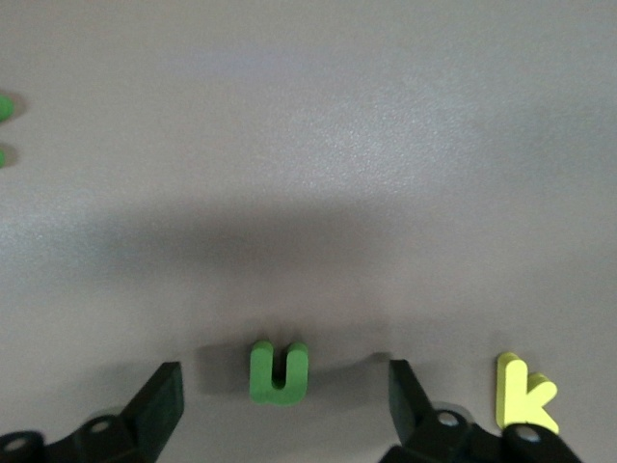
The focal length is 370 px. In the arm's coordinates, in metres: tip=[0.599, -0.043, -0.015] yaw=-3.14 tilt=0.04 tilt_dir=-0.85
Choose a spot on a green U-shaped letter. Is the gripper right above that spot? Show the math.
Green U-shaped letter: pixel (280, 394)
Where the gripper would land: (286, 368)
Offset right in the picture ≈ -0.001 m
Offset up in the picture ≈ -0.004 m
Picture right, in the arm's axes = (cos(yaw), sin(yaw)) = (cos(-3.14), sin(-3.14)) = (-1.000, -0.002)
Picture up, in the arm's axes = (-sin(yaw), cos(yaw)) = (0.002, -1.000)
Move = offset right × picture right + offset up × picture up = -0.001 × (-1.000, -0.002) + (-0.004) × (0.002, -1.000) = (0.001, 0.004) m
Goal = tip + move = (0.599, -0.043) + (0.001, 0.004) = (0.600, -0.039) m
Length of the move = √(0.001² + 0.004²) = 0.004 m
Lined up (within 0.02 m)? 0.004 < 0.02, so yes
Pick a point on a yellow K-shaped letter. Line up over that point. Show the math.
Yellow K-shaped letter: pixel (523, 394)
Where the gripper would land: (286, 368)
Offset right in the picture ≈ 0.096 m
Offset up in the picture ≈ -0.004 m
Picture right, in the arm's axes = (cos(yaw), sin(yaw)) = (cos(-3.14), sin(-3.14)) = (-1.000, -0.002)
Picture up, in the arm's axes = (-sin(yaw), cos(yaw)) = (0.002, -1.000)
Move = offset right × picture right + offset up × picture up = 0.096 × (-1.000, -0.002) + (-0.004) × (0.002, -1.000) = (-0.096, 0.004) m
Goal = tip + move = (0.599, -0.043) + (-0.096, 0.004) = (0.503, -0.039) m
Length of the move = √((-0.096)² + 0.004²) = 0.096 m
Lined up already (within 0.02 m)? 0.096 ≥ 0.02, so no
